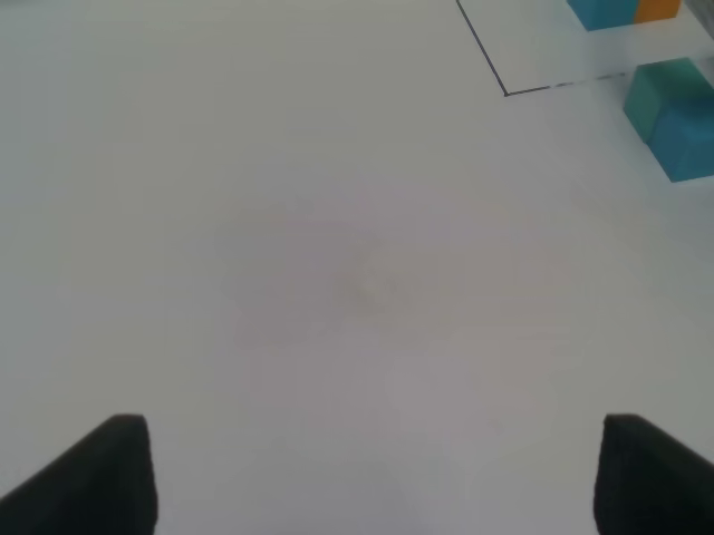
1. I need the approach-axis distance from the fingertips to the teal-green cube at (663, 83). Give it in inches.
15.2 in in the pointing direction.
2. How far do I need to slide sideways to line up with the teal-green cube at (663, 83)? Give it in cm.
Just about 20.8 cm to the right.
